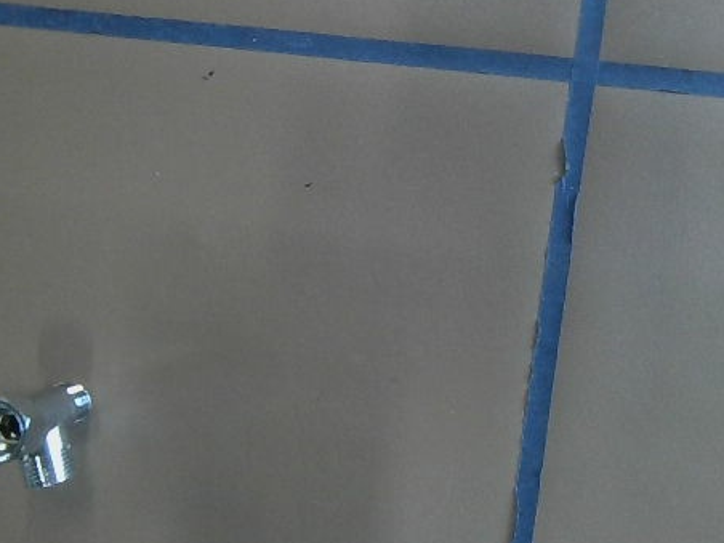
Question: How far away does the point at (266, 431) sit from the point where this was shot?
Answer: 32.7 cm

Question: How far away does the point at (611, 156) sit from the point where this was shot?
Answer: 31.2 cm

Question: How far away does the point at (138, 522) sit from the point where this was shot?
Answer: 33.2 cm

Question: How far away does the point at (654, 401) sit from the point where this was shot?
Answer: 31.1 cm

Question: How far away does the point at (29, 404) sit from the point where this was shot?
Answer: 29.0 cm

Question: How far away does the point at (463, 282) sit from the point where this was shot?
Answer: 31.8 cm

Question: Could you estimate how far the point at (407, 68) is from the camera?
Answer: 32.0 cm

